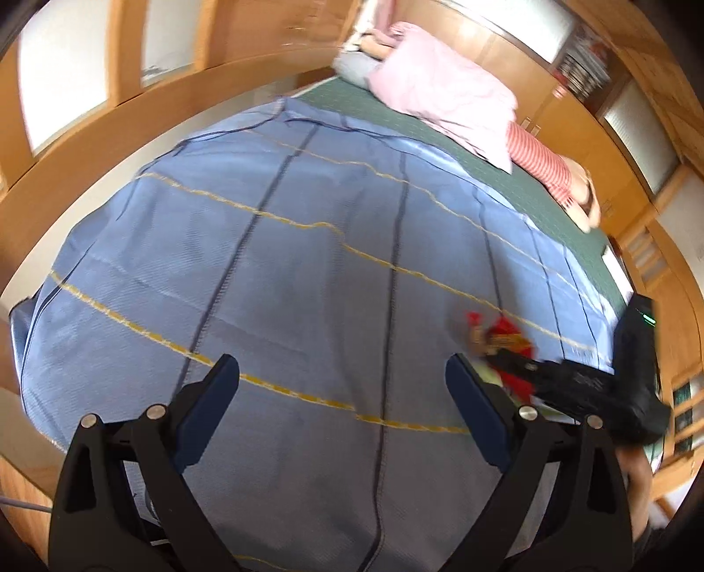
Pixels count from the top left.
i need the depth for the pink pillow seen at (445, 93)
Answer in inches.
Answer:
The depth is 22.8 inches.
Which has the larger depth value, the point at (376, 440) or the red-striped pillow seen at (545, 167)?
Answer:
It would be the red-striped pillow seen at (545, 167).
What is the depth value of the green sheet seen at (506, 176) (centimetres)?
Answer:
It's 64.5 centimetres away.
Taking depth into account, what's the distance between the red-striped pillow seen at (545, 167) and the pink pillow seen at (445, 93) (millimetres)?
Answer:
Close to 539 millimetres.
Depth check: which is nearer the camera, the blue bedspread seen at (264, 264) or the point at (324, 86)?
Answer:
The blue bedspread seen at (264, 264) is closer.
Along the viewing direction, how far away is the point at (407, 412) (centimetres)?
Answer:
Its depth is about 20.0 centimetres.
